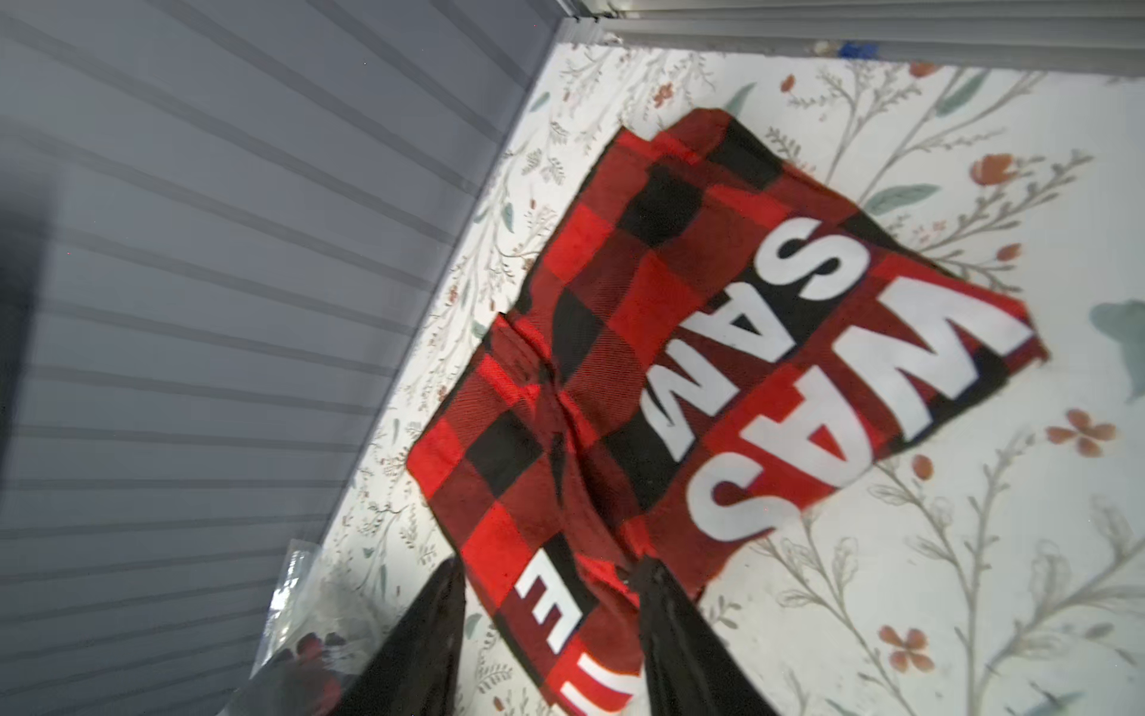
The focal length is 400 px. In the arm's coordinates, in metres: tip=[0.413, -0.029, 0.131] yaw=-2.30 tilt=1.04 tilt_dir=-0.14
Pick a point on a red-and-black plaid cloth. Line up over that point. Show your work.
Red-and-black plaid cloth: pixel (546, 468)
Where the gripper would land: (722, 550)
Gap right in the image ≈ -0.090 m
Gap up in the image ≈ 0.033 m
Image right, in the arm's axes = (cos(yaw), sin(yaw)) = (cos(-2.30), sin(-2.30)) = (-0.666, -0.746)
Image up, in the arm's axes = (-sin(yaw), cos(yaw)) = (0.746, -0.666)
Move = gap right * image right + gap up * image up = -0.090 * (-0.666, -0.746) + 0.033 * (0.746, -0.666) = (0.085, 0.045) m
Goal = tip + move = (0.413, -0.029) + (0.085, 0.045) = (0.498, 0.016) m
Distance to move = sqrt(0.085^2 + 0.045^2) = 0.096 m
Lined up before the move (within 0.02 m)? 0.096 >= 0.02, so no
